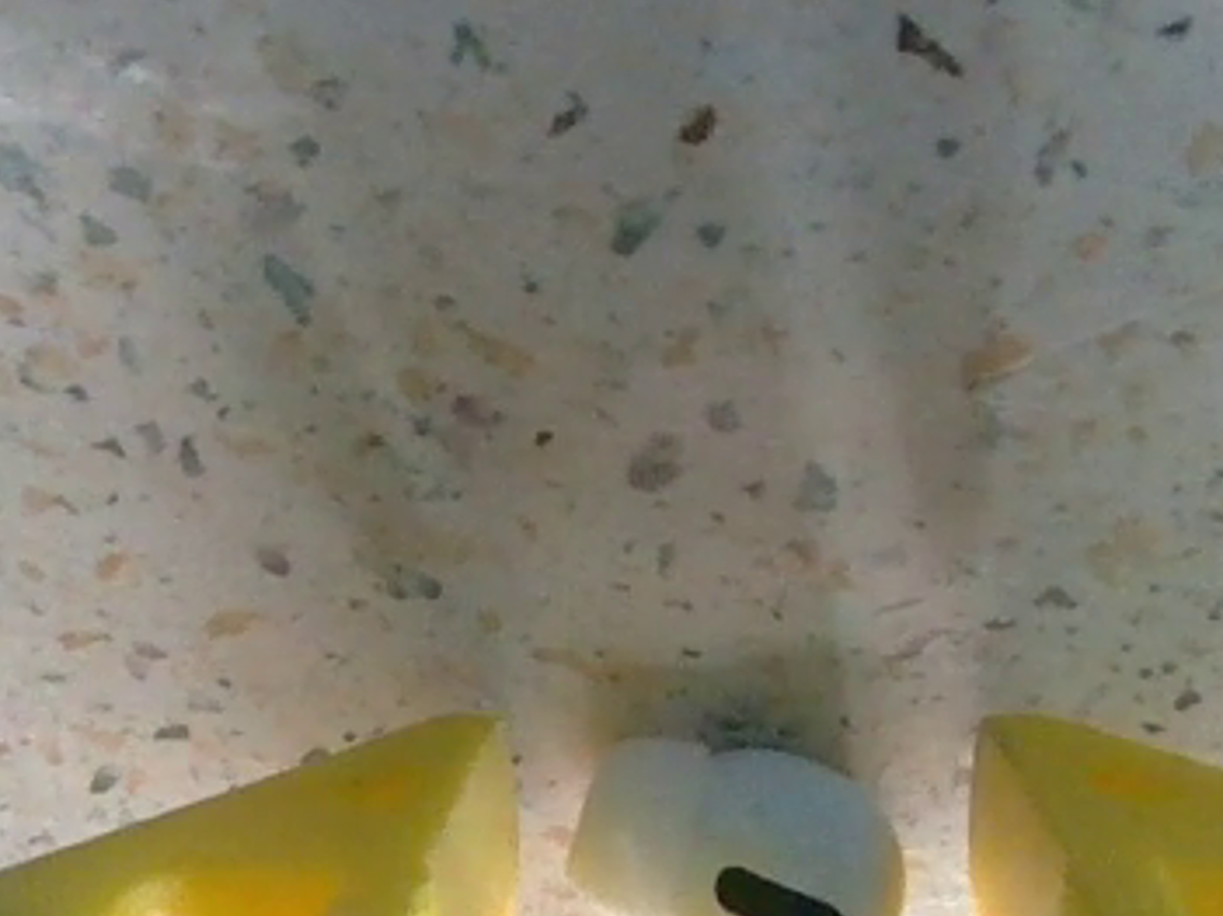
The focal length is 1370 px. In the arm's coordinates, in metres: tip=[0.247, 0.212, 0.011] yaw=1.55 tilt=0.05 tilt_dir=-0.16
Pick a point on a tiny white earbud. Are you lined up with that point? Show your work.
Tiny white earbud: pixel (726, 879)
Where the gripper would land: (743, 785)
Offset right in the picture ≈ -0.001 m
Offset up in the picture ≈ 0.001 m
Picture right, in the arm's axes = (cos(yaw), sin(yaw)) = (cos(1.55), sin(1.55)) = (0.021, 1.000)
Picture up, in the arm's axes = (-sin(yaw), cos(yaw)) = (-1.000, 0.021)
Move = offset right × picture right + offset up × picture up = -0.001 × (0.021, 1.000) + 0.001 × (-1.000, 0.021) = (-0.001, -0.001) m
New position = tip + move = (0.247, 0.212) + (-0.001, -0.001) = (0.246, 0.211) m
Length of the move = √((-0.001)² + (-0.001)²) = 0.001 m
Lined up (within 0.02 m)? 0.001 < 0.02, so yes
